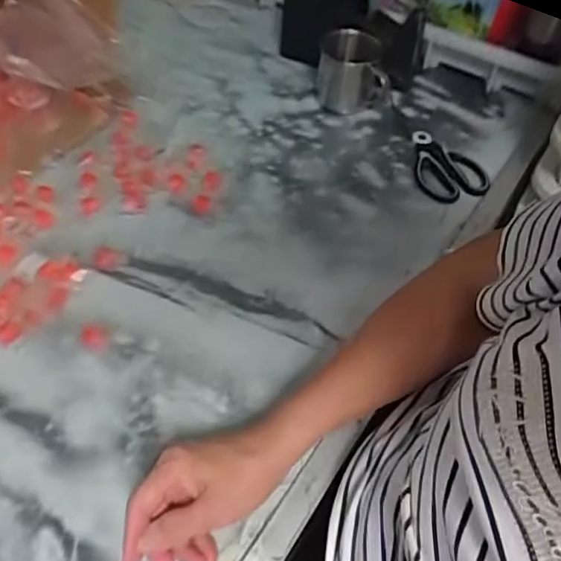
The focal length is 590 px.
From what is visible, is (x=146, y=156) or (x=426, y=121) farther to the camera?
(x=426, y=121)

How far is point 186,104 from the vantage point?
2.687 feet

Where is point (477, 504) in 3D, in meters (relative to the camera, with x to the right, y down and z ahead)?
(0.104, 0.118, 0.313)

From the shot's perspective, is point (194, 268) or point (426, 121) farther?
point (426, 121)

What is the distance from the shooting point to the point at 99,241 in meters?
0.642

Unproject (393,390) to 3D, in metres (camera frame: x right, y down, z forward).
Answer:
(0.087, 0.084, 0.455)

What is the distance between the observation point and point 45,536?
43.8cm

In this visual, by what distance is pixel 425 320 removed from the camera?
45.0cm

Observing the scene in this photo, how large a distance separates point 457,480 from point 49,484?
1.036ft

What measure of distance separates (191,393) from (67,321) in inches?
5.61

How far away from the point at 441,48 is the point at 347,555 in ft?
2.257

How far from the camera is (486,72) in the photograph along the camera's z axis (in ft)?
2.715

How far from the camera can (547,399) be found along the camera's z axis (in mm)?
262

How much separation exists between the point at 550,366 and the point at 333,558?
0.791 feet

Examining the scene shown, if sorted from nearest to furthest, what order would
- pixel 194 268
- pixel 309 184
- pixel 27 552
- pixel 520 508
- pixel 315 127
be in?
pixel 520 508 < pixel 27 552 < pixel 194 268 < pixel 309 184 < pixel 315 127

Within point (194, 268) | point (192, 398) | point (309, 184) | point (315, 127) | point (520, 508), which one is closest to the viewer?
point (520, 508)

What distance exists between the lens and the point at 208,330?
567 mm

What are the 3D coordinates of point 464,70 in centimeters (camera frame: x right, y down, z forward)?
(25.7, -29.3, 82.8)

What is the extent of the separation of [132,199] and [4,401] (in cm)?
26.3

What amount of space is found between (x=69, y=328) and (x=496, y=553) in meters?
0.414

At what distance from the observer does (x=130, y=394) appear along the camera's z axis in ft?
1.716

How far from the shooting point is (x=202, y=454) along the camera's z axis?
16.40 inches

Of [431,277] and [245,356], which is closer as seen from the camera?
[431,277]
